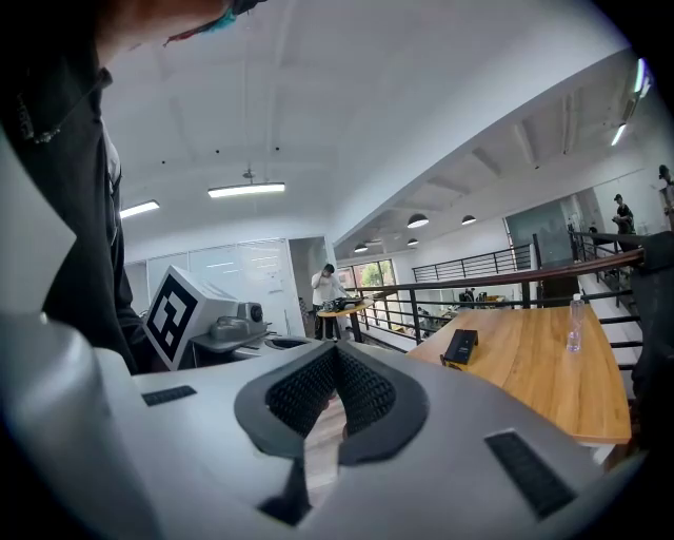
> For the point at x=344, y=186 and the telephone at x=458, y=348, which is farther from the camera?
I think the point at x=344, y=186.
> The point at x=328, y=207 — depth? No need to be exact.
Looks like 396 cm.
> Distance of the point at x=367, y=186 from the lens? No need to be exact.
About 238 cm.
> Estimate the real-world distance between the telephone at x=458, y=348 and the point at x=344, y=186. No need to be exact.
316 cm
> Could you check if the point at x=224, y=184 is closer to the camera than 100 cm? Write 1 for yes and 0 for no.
0
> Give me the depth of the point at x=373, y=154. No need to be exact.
The depth is 209 cm.
